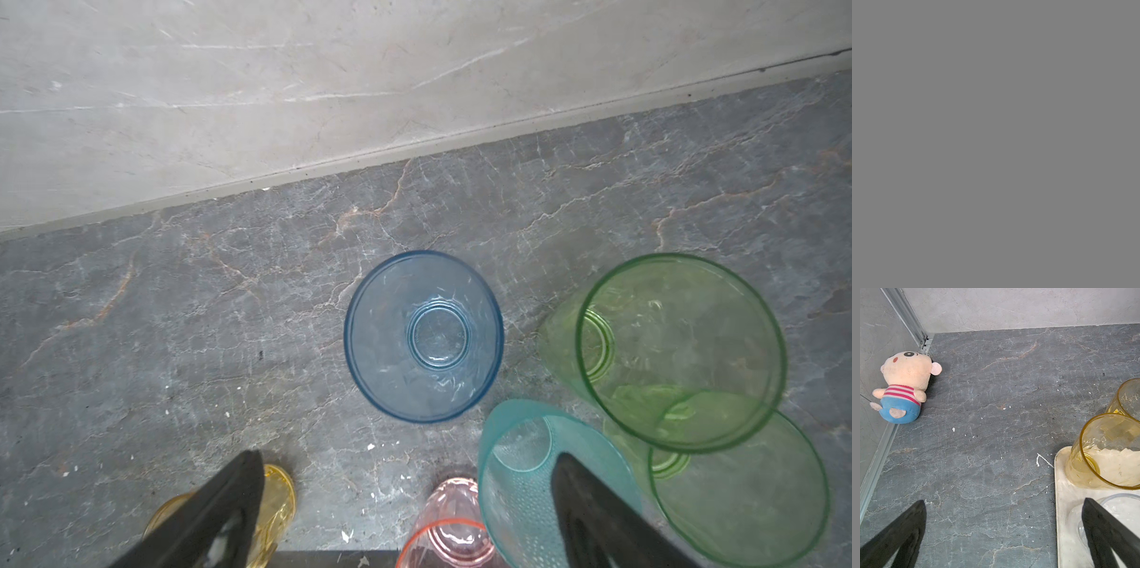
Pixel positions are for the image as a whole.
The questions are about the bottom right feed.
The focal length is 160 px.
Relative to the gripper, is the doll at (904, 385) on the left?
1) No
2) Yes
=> 2
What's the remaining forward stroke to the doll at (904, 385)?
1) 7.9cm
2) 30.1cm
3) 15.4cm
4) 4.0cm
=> 2
